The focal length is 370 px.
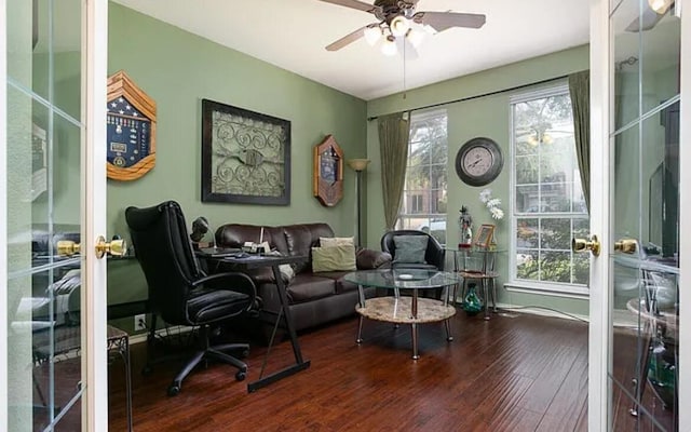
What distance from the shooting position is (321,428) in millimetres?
1854

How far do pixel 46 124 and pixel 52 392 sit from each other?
0.63m

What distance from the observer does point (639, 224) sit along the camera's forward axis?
947mm

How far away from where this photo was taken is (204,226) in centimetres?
327

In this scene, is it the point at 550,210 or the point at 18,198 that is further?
the point at 550,210

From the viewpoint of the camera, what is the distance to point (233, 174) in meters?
3.97

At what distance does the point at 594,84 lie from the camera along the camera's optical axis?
113 centimetres

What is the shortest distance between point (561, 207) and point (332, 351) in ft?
9.78

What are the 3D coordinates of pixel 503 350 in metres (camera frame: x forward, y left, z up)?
(2.98, -1.27, -1.08)

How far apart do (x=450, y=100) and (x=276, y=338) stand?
11.9 feet

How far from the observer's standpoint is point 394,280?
320 centimetres

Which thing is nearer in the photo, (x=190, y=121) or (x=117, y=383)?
(x=117, y=383)

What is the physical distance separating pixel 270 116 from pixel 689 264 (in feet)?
13.7

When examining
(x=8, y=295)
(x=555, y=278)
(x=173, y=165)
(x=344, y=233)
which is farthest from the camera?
(x=344, y=233)

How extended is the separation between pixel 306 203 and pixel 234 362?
2657 millimetres

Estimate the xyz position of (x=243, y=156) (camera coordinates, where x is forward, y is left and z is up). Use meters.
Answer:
(4.05, 1.11, 0.65)

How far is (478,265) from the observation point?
4570 mm

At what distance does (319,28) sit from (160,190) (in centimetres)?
212

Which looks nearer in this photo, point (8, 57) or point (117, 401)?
point (8, 57)

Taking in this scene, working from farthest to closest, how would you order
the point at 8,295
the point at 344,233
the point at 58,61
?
the point at 344,233 → the point at 58,61 → the point at 8,295

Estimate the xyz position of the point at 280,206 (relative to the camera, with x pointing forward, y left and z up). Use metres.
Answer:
(4.49, 0.79, 0.11)

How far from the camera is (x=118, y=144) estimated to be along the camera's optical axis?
10.1 feet

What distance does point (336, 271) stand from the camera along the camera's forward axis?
13.2 ft
